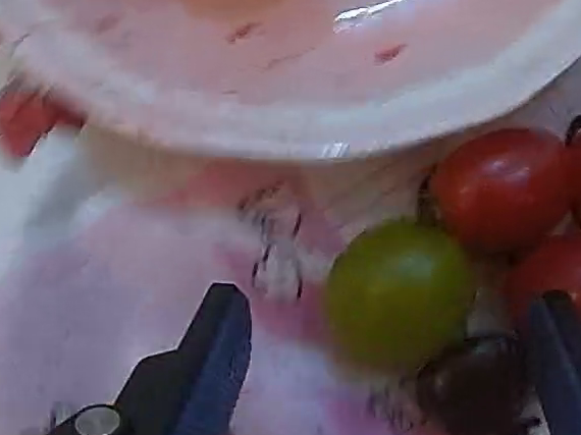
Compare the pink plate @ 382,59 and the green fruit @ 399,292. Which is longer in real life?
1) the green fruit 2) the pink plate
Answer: 2
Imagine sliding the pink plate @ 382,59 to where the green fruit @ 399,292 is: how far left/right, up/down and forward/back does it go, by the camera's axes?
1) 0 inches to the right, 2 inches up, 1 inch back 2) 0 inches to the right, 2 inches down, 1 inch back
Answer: 2
